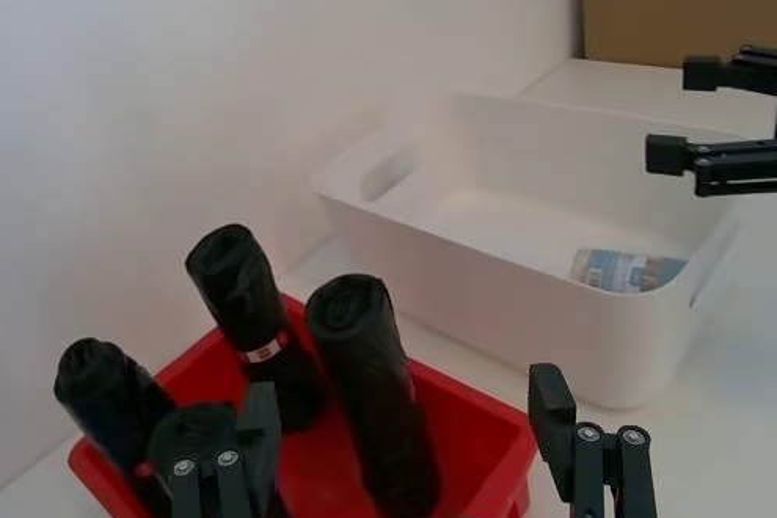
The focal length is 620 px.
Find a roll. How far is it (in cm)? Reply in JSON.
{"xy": [349, 316], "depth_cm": 29.6}
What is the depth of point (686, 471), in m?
0.355
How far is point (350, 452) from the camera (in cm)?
41.2
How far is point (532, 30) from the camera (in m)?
0.806
